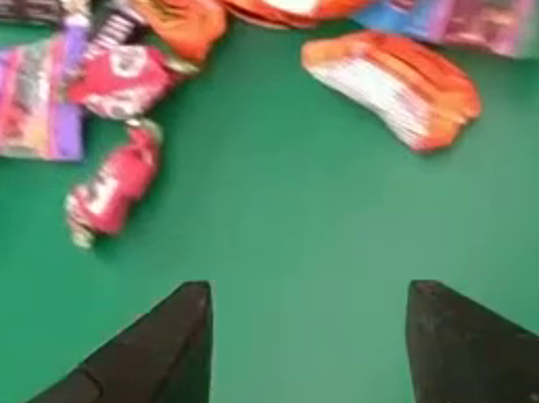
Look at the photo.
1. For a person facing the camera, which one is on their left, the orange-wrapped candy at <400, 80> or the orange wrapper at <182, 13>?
The orange-wrapped candy
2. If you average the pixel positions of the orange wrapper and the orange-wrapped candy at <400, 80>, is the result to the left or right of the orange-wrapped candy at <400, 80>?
Left
